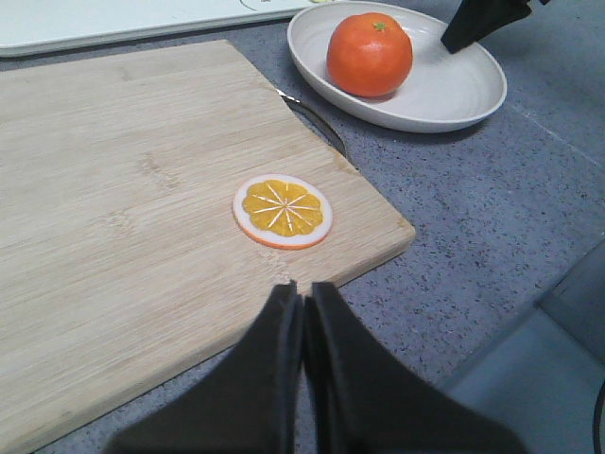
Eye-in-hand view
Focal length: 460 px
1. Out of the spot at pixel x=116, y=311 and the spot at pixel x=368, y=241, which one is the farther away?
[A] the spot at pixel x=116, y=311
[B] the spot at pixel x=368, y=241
B
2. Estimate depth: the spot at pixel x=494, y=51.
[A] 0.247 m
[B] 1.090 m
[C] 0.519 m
C
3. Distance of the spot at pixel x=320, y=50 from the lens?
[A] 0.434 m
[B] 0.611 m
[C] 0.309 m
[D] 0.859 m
A
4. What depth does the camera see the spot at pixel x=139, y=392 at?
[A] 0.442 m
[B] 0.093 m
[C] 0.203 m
C
